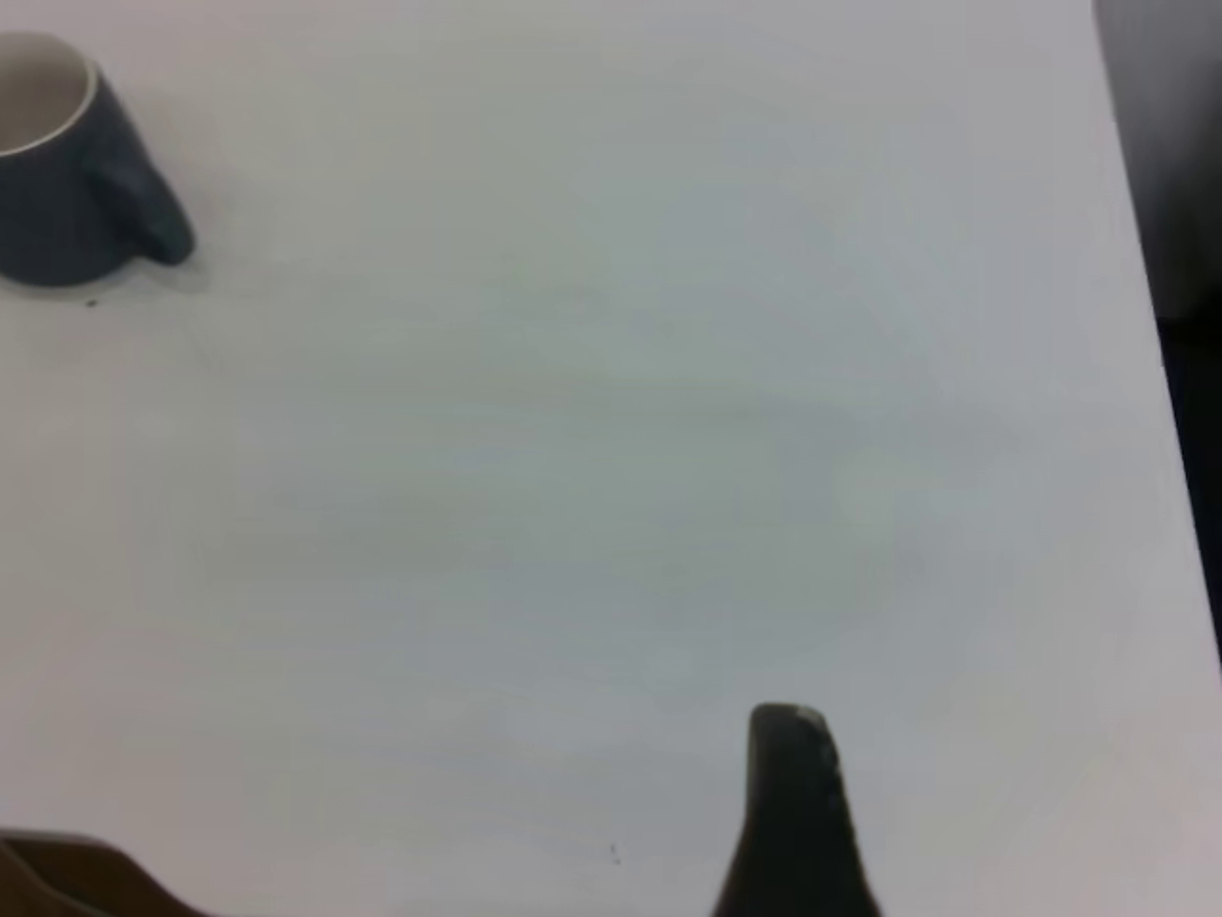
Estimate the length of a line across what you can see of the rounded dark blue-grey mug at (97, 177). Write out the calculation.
True span ≈ 9.7 cm
Edge pixels: (97, 65), (97, 277)
Span in the image = 277 - 65 = 212 px
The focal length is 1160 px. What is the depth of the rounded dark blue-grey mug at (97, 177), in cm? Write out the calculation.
Distance from the camera = focal length * true span / span in the image = 1160 * 9.7 / 212 = 53.1 cm
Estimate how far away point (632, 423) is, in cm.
53.0
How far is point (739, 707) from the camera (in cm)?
47.0
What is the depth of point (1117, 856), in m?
0.448
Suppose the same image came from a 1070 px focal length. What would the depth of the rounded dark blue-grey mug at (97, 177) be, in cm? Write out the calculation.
Distance from the camera = focal length * true span / span in the image = 1070 * 9.7 / 212 = 49.0 cm
